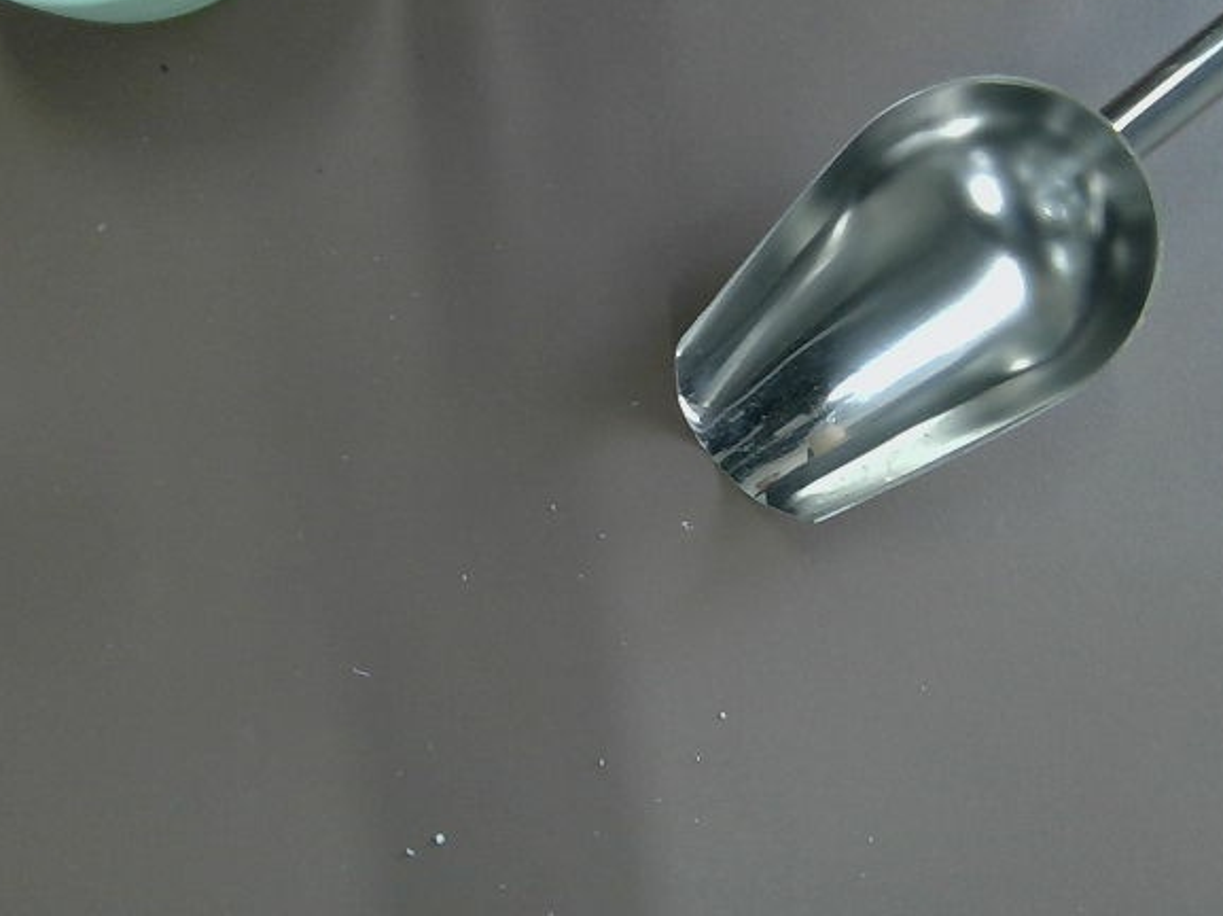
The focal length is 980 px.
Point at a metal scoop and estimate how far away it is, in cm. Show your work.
Location: (920, 291)
Edge pixels: (955, 82), (1098, 368)
Size in pixels = √((1098 − 955)² + (368 − 82)²) = 320 px
True size ≈ 9.0 cm
Distance from the camera = focal length × true size ÷ size in pixels = 980 × 9.0 ÷ 320 = 27.6 cm
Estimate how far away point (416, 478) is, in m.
0.327
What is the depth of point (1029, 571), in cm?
31.5
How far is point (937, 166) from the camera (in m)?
0.288
